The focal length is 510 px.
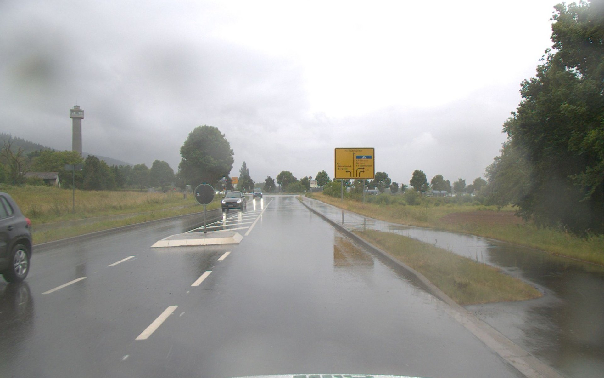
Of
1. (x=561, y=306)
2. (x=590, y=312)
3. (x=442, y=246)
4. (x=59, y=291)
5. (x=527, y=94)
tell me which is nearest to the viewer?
(x=590, y=312)

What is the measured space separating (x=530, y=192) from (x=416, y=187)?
21693mm

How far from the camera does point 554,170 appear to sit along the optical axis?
23162 mm

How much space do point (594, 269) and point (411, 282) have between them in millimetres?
4710

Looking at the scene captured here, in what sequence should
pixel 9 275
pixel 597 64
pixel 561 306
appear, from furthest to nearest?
1. pixel 597 64
2. pixel 9 275
3. pixel 561 306

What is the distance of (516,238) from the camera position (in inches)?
578

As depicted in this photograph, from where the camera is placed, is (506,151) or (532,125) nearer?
(532,125)

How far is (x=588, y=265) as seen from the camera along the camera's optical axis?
10931 mm

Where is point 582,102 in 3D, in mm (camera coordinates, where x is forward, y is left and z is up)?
(18653, -10124, 2926)

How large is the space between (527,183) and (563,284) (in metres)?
16.6

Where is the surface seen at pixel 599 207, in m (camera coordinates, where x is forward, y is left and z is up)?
(23.44, -13.49, -0.95)

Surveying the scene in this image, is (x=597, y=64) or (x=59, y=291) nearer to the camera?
(x=59, y=291)

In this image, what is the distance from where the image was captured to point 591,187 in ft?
75.6

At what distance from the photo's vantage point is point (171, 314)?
21.3 ft

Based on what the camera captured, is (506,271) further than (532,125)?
No

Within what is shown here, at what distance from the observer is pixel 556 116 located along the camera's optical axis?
70.6 feet

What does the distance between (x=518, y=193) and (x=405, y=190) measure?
59.6 feet

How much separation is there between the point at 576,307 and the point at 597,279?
239cm

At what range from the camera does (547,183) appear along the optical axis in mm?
22687

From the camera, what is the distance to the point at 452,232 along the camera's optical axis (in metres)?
18.2

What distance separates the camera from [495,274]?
28.7ft

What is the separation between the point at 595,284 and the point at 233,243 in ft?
30.2

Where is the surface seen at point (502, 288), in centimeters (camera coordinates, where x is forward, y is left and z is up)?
(764, -294, -146)
